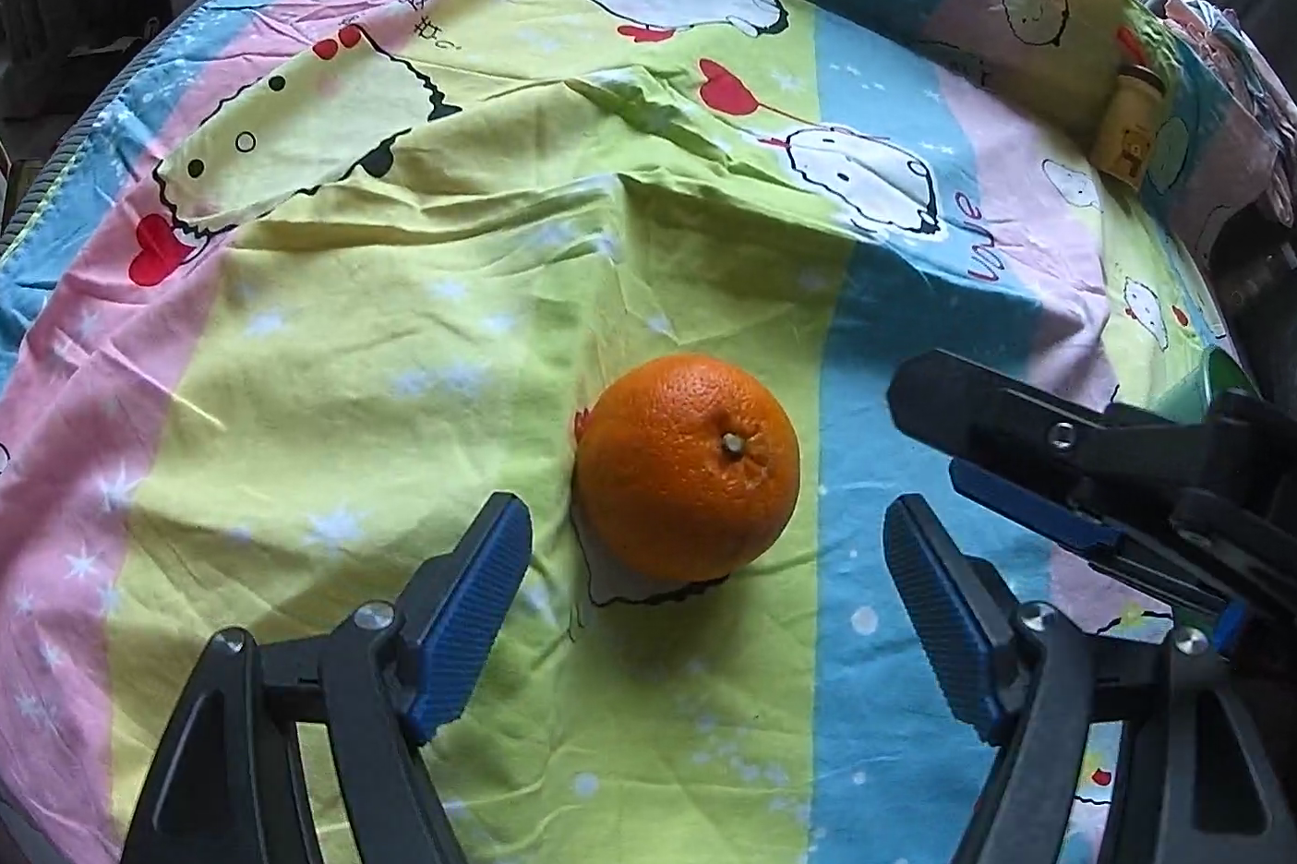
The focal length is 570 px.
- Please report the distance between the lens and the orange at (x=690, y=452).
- Its depth is about 5.3 inches.
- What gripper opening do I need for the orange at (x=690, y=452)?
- Looks like 2.4 inches.
